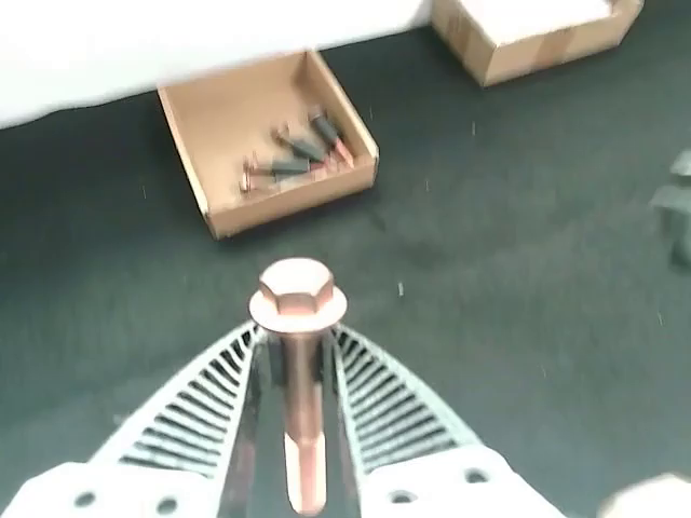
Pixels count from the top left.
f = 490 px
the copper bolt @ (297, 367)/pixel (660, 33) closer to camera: the copper bolt @ (297, 367)
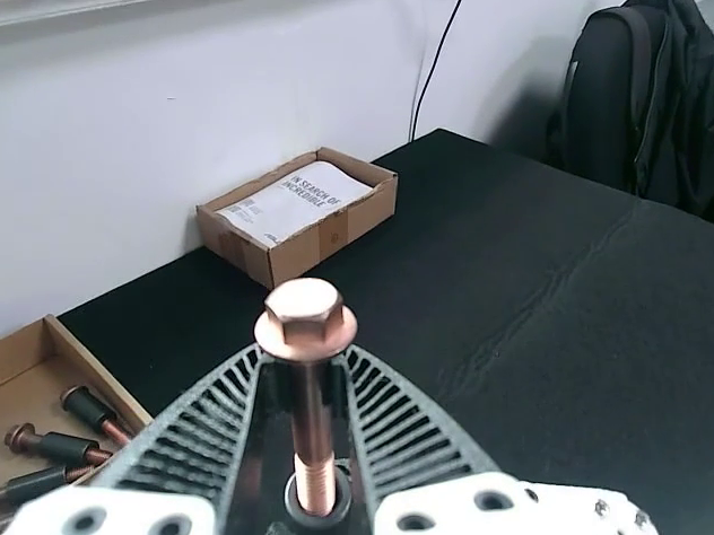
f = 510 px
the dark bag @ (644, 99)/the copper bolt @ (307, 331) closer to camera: the copper bolt
